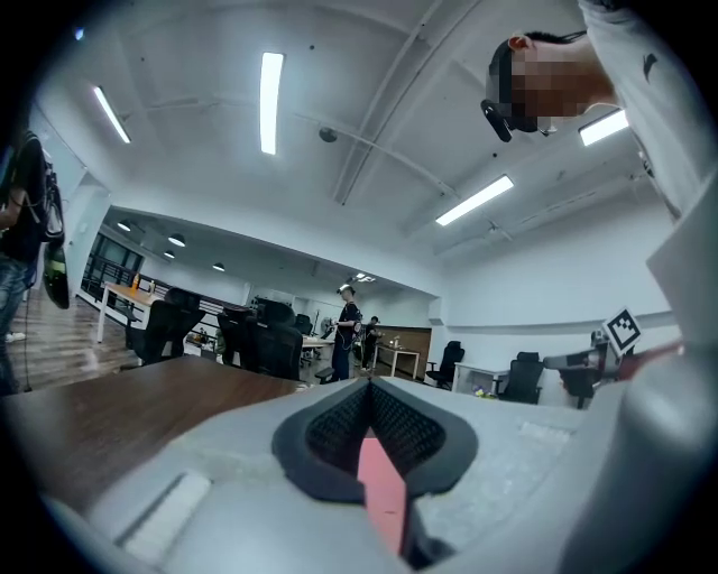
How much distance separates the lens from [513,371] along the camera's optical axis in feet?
5.95

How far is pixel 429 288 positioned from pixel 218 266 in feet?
17.01

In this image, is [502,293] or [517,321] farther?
[502,293]

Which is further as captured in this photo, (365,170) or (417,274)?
(417,274)

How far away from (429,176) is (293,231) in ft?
7.37

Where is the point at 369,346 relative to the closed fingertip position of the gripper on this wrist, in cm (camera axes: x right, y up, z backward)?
(18.1, -138.7, -417.8)

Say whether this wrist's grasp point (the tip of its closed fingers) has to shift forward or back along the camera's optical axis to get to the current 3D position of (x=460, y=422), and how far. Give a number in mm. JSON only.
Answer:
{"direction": "back", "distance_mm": 51}

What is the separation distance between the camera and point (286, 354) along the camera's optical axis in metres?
0.96

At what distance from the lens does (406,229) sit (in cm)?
343.8

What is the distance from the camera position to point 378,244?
10.631 ft

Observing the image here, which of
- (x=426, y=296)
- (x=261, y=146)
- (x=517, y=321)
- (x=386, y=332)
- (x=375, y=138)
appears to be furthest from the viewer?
(x=386, y=332)

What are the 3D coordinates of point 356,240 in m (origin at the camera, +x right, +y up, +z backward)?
(-0.116, 0.964, -3.085)

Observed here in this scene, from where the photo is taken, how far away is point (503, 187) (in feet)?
4.59

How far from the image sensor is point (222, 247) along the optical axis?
3.61 metres

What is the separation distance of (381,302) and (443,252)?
113.42 inches

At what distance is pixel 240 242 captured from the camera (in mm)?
3716

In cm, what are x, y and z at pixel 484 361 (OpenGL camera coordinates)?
(212.7, -122.2, -247.0)

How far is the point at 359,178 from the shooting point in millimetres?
2434

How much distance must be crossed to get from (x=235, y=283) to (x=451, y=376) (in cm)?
544.3

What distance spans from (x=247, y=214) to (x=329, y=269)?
260.4cm

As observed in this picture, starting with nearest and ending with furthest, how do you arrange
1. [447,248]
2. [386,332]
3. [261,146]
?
[261,146] → [447,248] → [386,332]

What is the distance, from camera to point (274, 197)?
2.58m

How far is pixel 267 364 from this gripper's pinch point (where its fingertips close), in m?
1.23

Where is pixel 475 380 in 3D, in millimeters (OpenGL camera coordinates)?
(2033, -1606, -2525)

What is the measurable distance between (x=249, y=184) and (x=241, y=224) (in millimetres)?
815

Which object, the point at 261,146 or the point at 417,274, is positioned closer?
the point at 261,146

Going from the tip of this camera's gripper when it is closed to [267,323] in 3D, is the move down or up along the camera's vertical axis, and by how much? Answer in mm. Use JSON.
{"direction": "down", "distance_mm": 142}
